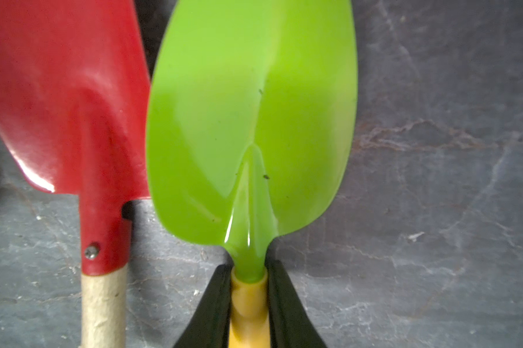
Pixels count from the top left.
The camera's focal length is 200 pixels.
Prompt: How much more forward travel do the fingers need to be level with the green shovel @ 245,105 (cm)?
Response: I'd say 0.7 cm.

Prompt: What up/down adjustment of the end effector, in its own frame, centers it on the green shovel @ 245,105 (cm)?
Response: It's 7.6 cm up.

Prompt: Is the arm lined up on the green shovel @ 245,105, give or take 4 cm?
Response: No

